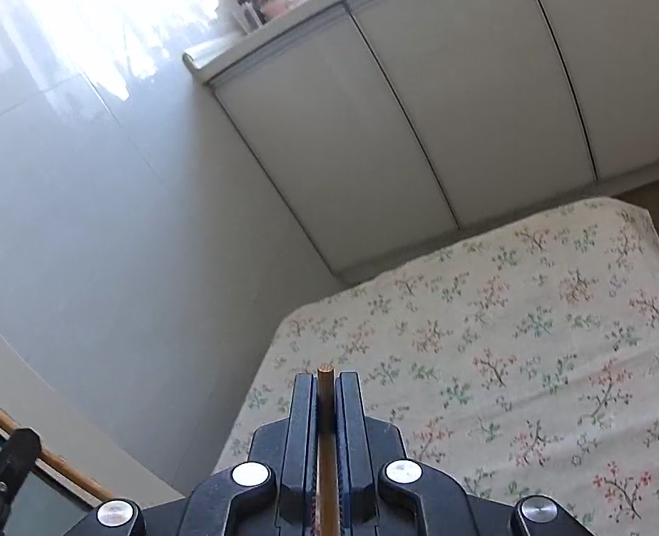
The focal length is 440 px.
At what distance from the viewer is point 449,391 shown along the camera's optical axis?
48.1 centimetres

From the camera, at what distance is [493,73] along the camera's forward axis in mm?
880

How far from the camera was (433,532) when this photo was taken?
0.199 ft

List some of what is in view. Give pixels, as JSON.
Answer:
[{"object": "thinner chopstick", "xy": [327, 507]}]

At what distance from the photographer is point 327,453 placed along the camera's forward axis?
109 millimetres

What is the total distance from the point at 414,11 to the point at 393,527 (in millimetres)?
995

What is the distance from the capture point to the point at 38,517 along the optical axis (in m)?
0.320

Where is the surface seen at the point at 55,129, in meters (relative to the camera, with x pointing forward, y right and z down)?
(0.602, -0.455, -0.233)

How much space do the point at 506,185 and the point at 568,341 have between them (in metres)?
0.695

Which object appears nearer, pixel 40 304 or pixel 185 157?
pixel 40 304

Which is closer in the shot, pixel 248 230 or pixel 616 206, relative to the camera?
pixel 616 206

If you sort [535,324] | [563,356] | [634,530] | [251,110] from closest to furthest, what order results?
[634,530], [563,356], [535,324], [251,110]

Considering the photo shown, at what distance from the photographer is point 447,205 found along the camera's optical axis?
1110mm

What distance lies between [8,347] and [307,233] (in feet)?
3.138

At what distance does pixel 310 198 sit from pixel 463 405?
2.715 ft

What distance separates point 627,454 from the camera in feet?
0.980

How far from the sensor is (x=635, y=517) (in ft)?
0.829

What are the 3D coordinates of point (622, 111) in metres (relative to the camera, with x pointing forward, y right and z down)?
(0.846, 0.717, -0.385)
